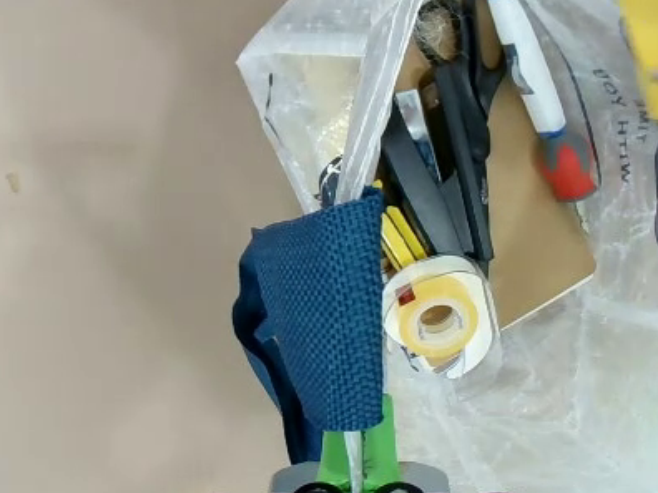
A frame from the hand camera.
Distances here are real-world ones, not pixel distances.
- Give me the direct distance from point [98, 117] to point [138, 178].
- 45 mm.
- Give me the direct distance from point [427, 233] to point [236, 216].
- 175 mm.
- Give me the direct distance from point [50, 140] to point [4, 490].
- 235 mm.
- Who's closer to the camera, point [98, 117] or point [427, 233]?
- Point [427, 233].
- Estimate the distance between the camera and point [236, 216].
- 365 mm.
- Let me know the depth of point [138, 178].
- 348 mm.
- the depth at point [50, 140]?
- 332 mm.
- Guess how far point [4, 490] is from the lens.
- 345 mm.
